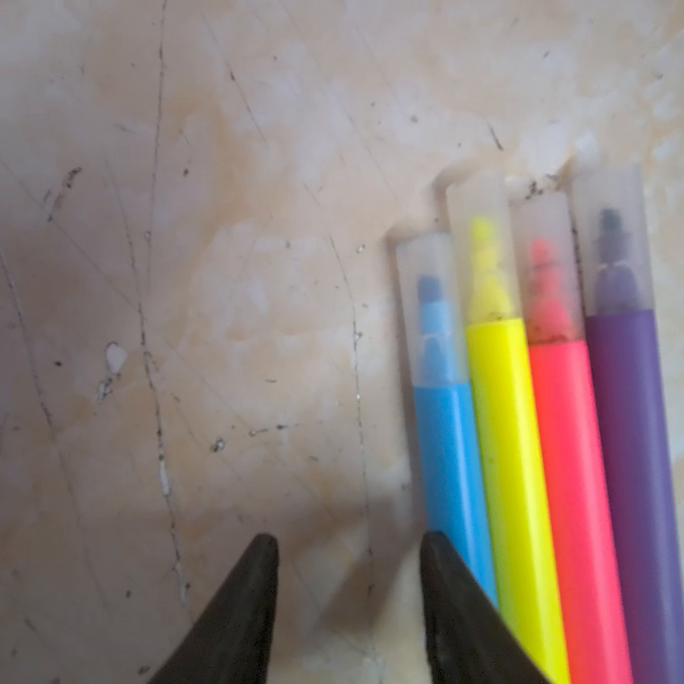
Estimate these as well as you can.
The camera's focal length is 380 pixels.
How much reach is still needed along the approach axis to get level with the purple pen near [597, 210]? Reply in plain English.
Answer:
46mm.
Gripper-frame vertical error to the blue pen near [438, 364]? Reply in plain English.
Answer:
Shift 38mm up to line up.
how far to strafe and how far to raise or lower to aim at the yellow pen near [525, 566]
Reply in plain English.
Answer:
Move the gripper 45mm to the right and 3mm down.
how far is the purple pen near [597, 210] off the gripper line vertically in the hand cam
Reply in plain English.
Answer:
Shift 70mm up to line up.
how much further forward from the jaw tips to the blue pen near [438, 364]
Reply in plain English.
Answer:
About 22mm.
